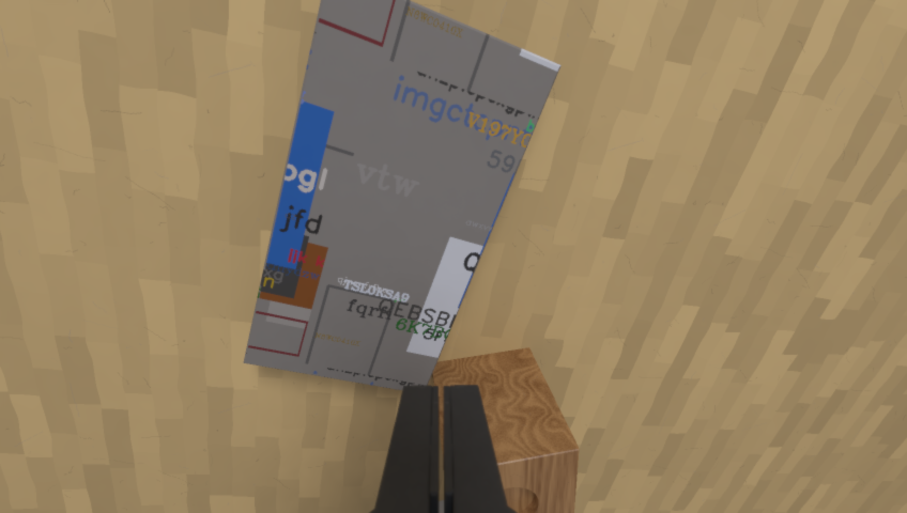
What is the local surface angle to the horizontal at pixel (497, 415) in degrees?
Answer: 90
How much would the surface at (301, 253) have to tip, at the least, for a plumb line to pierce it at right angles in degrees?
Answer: 0
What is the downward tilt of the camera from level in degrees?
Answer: 63
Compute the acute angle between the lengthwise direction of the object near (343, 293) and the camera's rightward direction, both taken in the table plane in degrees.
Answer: 70
